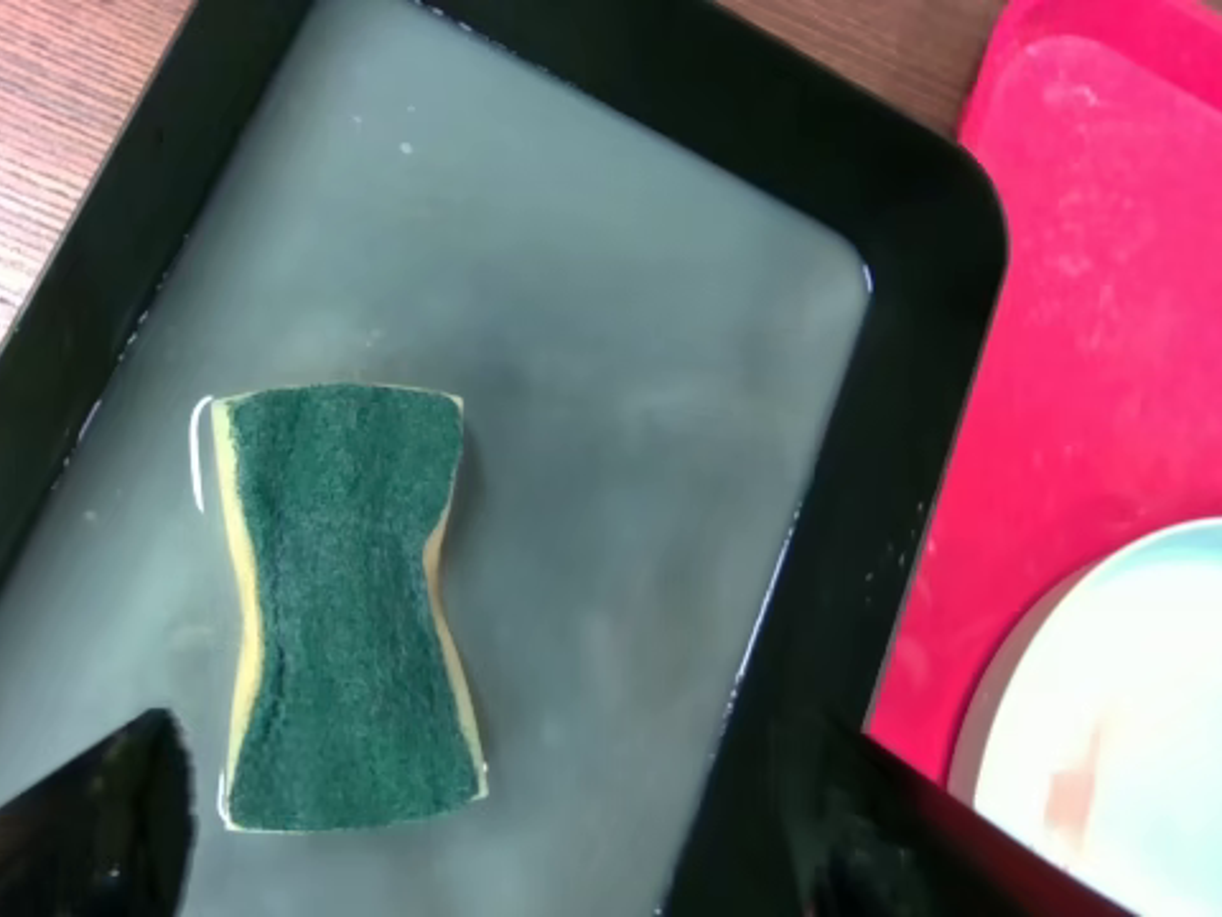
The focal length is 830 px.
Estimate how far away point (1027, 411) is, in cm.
24.1
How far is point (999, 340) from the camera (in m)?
0.24
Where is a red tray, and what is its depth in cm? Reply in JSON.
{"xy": [1131, 434], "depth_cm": 24.9}
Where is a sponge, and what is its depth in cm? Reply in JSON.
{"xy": [355, 755], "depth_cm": 16.2}
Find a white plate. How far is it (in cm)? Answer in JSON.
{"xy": [1131, 737], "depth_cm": 23.3}
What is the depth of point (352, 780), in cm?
16.1
